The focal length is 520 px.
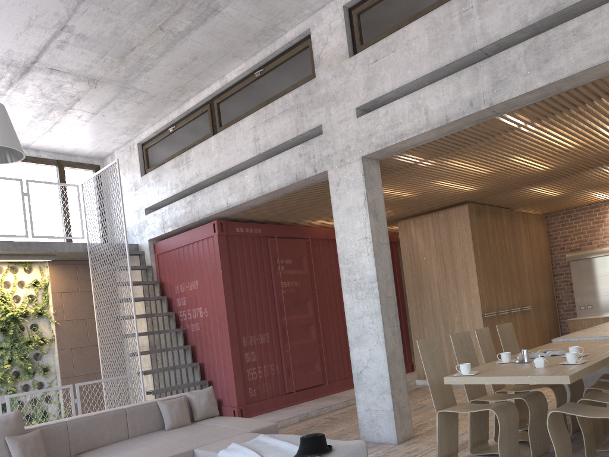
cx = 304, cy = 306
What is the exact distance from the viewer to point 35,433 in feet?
15.8

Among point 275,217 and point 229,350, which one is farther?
point 275,217

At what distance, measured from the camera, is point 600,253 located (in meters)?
10.8

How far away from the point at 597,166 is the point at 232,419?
6552 millimetres

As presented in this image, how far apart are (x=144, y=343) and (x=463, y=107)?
6924mm

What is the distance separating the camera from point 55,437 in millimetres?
5056

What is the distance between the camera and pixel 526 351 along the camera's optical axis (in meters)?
4.67

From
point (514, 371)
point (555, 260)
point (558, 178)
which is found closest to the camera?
point (514, 371)

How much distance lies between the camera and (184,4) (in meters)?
5.77

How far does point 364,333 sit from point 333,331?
372 cm

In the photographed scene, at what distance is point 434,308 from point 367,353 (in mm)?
4158

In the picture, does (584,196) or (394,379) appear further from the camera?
(584,196)

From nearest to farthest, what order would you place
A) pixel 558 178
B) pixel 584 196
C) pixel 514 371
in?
1. pixel 514 371
2. pixel 558 178
3. pixel 584 196

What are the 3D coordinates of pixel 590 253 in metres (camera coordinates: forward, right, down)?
(10.90, 5.98, -1.11)

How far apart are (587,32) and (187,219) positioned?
596 cm

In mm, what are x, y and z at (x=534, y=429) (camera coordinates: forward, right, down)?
(4701, 2072, 1101)

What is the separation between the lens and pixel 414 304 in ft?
33.0

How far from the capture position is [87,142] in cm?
933

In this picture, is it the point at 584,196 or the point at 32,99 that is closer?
the point at 32,99

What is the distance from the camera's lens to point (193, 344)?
28.5 feet

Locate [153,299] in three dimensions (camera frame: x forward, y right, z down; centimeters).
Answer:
(880, -254, -14)

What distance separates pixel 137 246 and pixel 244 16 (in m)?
4.72

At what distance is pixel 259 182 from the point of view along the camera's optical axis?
712 centimetres
